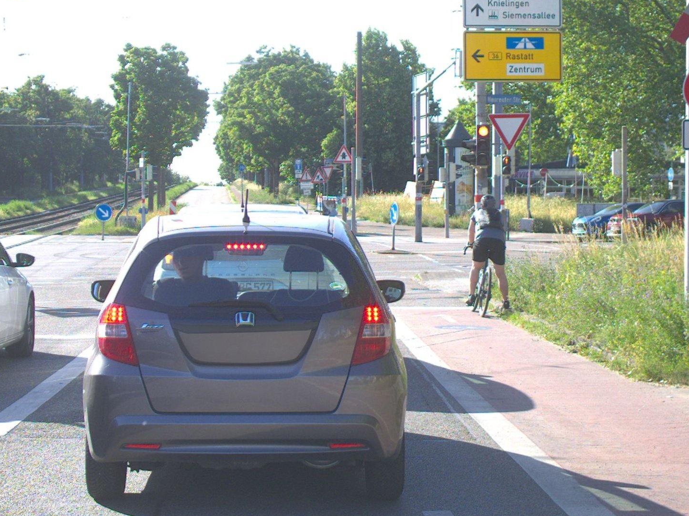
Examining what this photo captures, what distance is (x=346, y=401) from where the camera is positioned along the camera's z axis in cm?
811

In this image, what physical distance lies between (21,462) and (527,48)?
23.8m

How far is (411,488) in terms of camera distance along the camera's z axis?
8447 millimetres

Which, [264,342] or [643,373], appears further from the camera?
[643,373]

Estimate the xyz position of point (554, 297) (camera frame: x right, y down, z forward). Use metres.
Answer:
(2.71, 0.51, 21.30)

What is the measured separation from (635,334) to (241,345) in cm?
945

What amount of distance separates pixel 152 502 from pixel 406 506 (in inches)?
51.9

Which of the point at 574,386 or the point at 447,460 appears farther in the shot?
the point at 574,386

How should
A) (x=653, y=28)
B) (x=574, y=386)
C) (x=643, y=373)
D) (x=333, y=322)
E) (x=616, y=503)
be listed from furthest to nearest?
(x=653, y=28)
(x=643, y=373)
(x=574, y=386)
(x=616, y=503)
(x=333, y=322)

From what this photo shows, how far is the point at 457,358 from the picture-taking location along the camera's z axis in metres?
16.9

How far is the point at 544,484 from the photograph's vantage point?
9.26 meters

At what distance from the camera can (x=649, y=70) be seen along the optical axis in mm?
79325

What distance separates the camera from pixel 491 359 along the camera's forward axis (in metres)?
16.9

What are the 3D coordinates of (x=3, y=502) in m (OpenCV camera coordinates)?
(-1.77, 1.26, 8.47)

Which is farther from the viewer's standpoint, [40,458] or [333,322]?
[40,458]

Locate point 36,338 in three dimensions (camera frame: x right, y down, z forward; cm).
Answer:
(-311, 81, 1651)

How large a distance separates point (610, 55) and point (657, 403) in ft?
218

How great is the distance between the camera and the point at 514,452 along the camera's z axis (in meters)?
10.7

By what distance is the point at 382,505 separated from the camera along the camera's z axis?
8.53 metres

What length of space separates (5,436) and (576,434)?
153 inches

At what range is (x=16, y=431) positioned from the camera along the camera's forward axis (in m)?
11.1

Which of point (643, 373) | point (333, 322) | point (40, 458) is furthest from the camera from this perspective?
point (643, 373)

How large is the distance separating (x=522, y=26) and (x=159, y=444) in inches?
993
